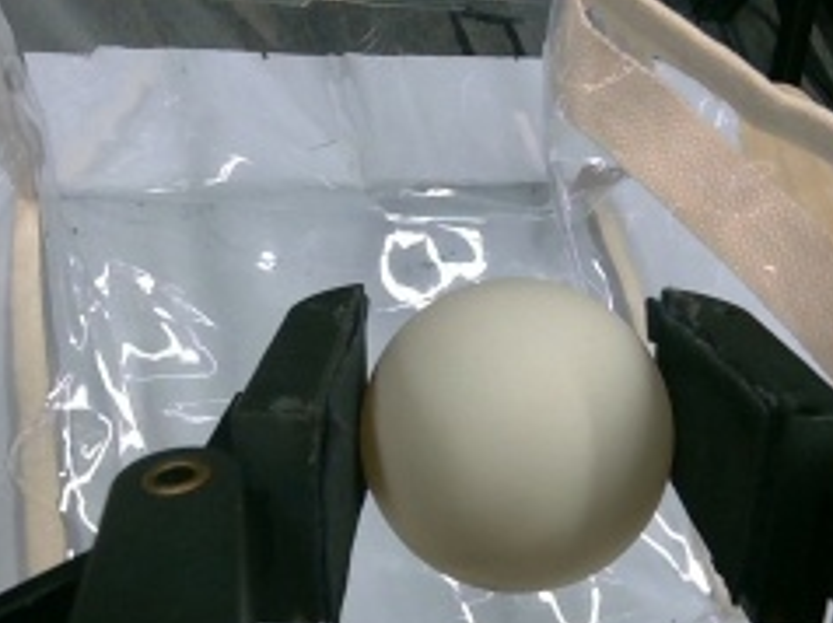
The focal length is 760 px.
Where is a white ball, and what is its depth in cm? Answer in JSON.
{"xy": [516, 404], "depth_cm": 8.4}
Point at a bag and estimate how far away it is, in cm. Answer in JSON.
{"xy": [33, 225], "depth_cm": 28.2}
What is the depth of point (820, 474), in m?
0.072
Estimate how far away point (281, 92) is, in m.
0.334
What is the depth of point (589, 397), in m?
0.086
